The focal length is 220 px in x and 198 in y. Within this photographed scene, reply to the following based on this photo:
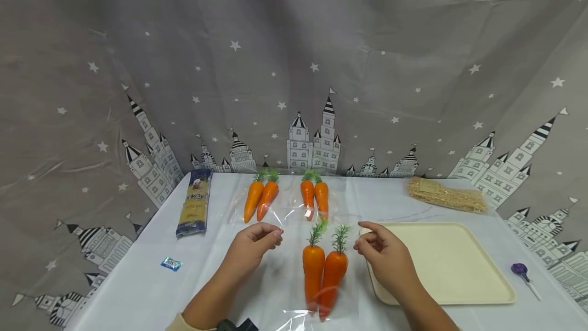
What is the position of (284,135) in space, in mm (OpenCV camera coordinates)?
(-66, -114, 746)

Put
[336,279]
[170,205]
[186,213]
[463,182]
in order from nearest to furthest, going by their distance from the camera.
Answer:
1. [336,279]
2. [186,213]
3. [170,205]
4. [463,182]

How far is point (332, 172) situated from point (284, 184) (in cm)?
19.5

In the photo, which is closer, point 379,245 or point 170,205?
point 379,245

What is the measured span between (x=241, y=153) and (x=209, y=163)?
0.419 feet

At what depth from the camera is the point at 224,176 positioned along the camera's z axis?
78.0 centimetres

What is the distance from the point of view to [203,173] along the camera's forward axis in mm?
744

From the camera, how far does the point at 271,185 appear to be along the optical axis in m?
0.71

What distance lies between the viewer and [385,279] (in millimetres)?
375

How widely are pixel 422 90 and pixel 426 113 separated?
75 millimetres

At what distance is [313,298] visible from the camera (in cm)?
43.4

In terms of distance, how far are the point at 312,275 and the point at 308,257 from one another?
4.4 cm

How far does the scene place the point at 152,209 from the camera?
2.052ft

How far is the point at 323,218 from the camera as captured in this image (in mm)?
634

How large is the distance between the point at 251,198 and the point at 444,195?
1.924 ft

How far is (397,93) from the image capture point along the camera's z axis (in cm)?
56.2

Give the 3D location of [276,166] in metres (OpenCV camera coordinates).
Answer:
(-0.102, 0.004, 0.821)

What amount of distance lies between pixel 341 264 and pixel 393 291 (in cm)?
10.0

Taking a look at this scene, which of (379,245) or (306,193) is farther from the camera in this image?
(306,193)

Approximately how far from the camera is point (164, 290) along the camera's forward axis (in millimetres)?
460

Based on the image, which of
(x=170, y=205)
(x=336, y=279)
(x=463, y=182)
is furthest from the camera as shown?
(x=463, y=182)

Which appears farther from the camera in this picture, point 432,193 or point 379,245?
point 432,193

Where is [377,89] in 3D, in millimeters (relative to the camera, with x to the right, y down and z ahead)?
(188, -216, 567)
